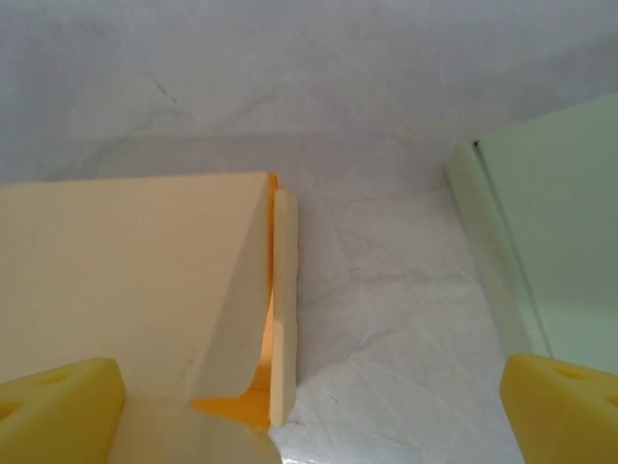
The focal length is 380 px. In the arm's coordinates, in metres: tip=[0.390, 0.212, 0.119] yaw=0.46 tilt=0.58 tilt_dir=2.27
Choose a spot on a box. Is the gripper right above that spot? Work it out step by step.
Box: pixel (126, 270)
Spot straight below the gripper: (341, 322)
Gap right in the image ≈ -0.073 m
Gap up in the image ≈ 0.027 m
Image right, in the arm's axes = (cos(yaw), sin(yaw)) = (cos(0.46), sin(0.46)) = (0.896, 0.444)
Image up, in the arm's axes = (-sin(yaw), cos(yaw)) = (-0.444, 0.896)
Move = gap right × image right + gap up × image up = -0.073 × (0.896, 0.444) + 0.027 × (-0.444, 0.896) = (-0.077, -0.008) m
Goal = tip + move = (0.390, 0.212) + (-0.077, -0.008) = (0.313, 0.204) m
Distance to move = √((-0.077)² + (-0.008)²) = 0.077 m
Lined up (within 0.02 m)? 0.077 ≥ 0.02, so no
